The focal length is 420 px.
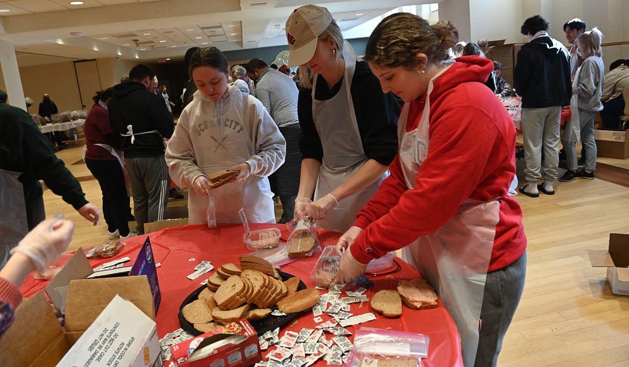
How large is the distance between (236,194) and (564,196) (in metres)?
3.90

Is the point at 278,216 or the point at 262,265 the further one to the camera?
the point at 278,216

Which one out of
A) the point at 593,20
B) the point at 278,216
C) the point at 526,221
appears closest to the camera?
the point at 526,221

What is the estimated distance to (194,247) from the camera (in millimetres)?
1806

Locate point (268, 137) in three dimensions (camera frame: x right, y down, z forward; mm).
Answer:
(-245, -245, 2232)

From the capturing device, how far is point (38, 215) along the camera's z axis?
2059mm

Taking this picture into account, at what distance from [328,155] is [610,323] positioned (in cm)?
192

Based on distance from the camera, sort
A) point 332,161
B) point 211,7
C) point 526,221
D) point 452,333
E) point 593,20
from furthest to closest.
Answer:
point 211,7, point 593,20, point 526,221, point 332,161, point 452,333

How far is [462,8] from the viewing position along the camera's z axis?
9.82 m

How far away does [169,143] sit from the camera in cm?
224

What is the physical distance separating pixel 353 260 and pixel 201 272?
2.01 feet

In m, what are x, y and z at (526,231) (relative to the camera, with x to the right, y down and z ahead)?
(1.87, 0.43, 3.69)

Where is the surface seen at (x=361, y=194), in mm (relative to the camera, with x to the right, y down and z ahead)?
(212, 51, 1888)

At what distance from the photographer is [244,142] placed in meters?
2.21

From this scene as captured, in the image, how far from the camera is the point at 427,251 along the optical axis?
1327 millimetres

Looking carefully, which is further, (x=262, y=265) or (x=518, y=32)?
(x=518, y=32)

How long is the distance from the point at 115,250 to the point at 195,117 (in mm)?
773

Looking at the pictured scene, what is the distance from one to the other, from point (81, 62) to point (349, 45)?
19.9m

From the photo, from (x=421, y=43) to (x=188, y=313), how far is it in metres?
1.02

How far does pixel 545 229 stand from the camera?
12.2 feet

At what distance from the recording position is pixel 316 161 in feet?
6.57

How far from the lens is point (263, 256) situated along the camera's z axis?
5.40 feet

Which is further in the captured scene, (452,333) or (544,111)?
(544,111)
